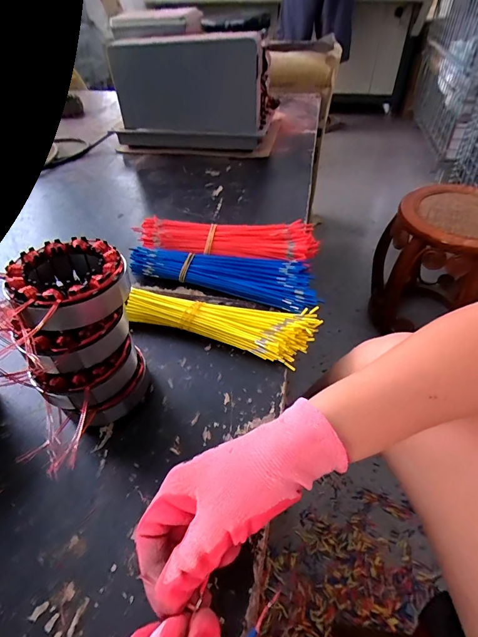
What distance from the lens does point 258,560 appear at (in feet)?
0.872

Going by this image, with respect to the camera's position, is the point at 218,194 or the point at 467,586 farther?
the point at 218,194

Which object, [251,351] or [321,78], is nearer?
[251,351]

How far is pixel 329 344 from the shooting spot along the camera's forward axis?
110.9 centimetres

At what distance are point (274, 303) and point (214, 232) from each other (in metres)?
0.148

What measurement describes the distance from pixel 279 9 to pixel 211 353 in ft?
8.079

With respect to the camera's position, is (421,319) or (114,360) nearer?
(114,360)

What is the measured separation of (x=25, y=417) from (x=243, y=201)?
47.3cm

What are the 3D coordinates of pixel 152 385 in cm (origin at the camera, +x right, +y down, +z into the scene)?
(-9.1, 7.0, 38.2)

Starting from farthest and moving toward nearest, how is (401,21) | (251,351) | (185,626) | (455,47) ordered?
(401,21) → (455,47) → (251,351) → (185,626)

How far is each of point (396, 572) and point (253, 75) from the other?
1.000m

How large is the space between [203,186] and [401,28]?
212.7cm

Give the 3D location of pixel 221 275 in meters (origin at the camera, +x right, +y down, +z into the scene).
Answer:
(-0.022, -0.056, 0.472)

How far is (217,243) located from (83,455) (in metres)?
0.313

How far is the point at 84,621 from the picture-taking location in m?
0.248

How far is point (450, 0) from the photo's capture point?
74.79 inches

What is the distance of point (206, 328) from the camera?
407 mm

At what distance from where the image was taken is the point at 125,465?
32.3cm

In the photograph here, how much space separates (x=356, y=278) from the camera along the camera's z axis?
1.335 m

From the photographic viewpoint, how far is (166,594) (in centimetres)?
20.5

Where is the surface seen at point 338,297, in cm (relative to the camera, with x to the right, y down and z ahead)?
(34.8, -7.3, 127.2)

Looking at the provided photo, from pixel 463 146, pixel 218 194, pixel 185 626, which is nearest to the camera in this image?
pixel 185 626

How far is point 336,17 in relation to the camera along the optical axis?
193.6 cm
